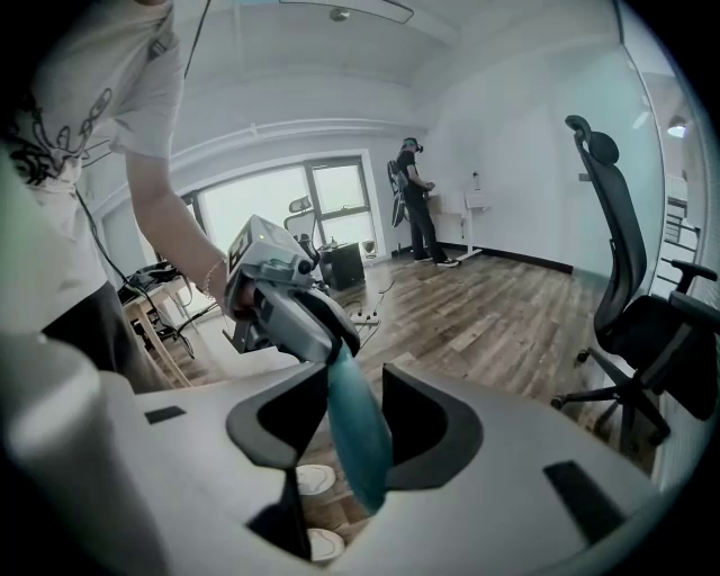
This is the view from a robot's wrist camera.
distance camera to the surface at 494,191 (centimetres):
166
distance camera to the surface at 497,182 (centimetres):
157
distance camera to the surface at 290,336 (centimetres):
13
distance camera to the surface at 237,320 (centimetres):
16
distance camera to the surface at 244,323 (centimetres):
17
